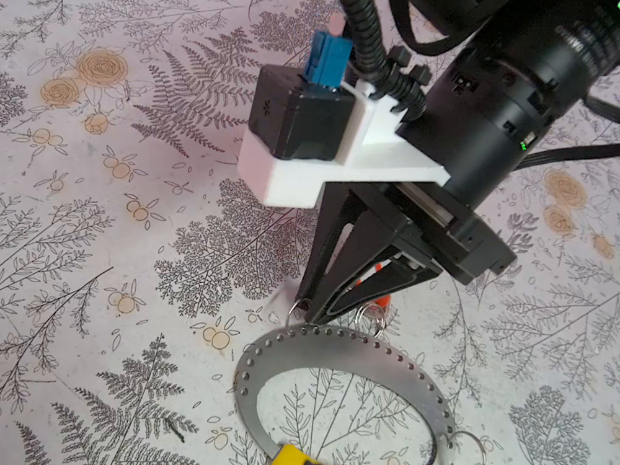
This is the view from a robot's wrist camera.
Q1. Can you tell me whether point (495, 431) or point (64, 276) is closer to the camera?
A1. The nearer one is point (64, 276).

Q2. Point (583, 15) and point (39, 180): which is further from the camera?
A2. point (39, 180)

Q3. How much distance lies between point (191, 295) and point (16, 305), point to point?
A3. Looks like 100 millimeters.

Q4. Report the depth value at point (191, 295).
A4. Roughly 250 millimeters from the viewpoint.

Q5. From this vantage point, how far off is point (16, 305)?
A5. I'd estimate 211 millimeters.

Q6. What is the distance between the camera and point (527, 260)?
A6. It's about 358 millimeters away.

